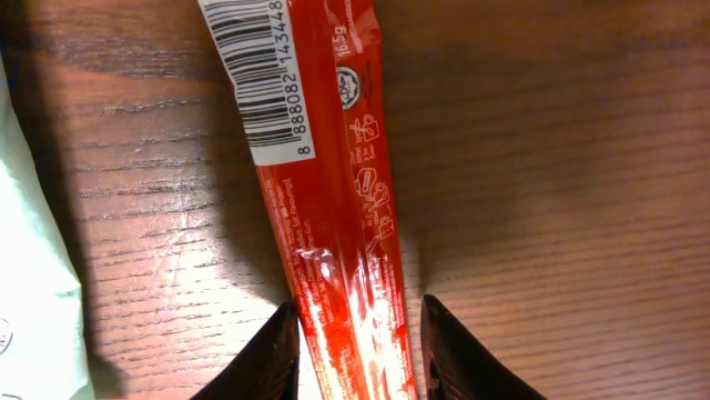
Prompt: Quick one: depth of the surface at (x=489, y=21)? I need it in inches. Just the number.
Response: 3.1

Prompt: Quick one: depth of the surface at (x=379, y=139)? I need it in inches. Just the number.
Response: 3.1

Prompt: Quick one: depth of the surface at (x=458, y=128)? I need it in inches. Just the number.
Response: 3.4

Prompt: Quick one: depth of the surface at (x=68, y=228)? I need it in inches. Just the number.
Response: 3.3

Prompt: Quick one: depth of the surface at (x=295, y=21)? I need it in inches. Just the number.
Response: 2.6

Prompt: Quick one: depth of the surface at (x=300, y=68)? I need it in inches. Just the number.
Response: 2.7

